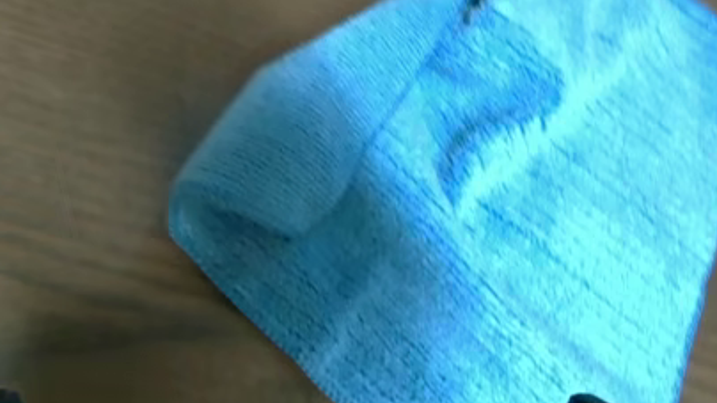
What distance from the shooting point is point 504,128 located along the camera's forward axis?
0.26 metres

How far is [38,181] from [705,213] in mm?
305

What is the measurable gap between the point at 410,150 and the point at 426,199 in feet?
0.06

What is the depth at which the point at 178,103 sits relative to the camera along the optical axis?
0.20 metres

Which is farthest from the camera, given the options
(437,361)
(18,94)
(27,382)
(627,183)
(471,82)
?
(627,183)

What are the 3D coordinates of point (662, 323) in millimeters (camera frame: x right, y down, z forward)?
(135, 55, 274)

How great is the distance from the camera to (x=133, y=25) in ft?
0.66

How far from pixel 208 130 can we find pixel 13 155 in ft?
0.21

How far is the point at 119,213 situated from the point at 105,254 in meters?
0.01

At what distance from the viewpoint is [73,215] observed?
0.17 meters

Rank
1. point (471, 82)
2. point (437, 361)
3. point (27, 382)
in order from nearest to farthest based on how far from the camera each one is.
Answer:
point (27, 382) → point (437, 361) → point (471, 82)

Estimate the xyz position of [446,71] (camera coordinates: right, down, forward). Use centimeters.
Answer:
(3.5, -5.3, 24.5)

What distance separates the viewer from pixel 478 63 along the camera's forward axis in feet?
0.83

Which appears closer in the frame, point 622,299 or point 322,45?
point 322,45

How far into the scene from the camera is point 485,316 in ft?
0.73

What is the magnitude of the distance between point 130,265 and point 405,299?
0.10m

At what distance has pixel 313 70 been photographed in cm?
19.0

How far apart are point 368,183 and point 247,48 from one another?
0.229ft

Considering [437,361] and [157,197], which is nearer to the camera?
[157,197]

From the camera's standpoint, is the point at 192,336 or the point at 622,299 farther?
the point at 622,299

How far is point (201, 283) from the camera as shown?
0.610ft

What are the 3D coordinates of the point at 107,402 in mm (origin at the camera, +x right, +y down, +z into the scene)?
(-75, 60, 163)

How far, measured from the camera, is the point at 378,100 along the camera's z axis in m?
0.21
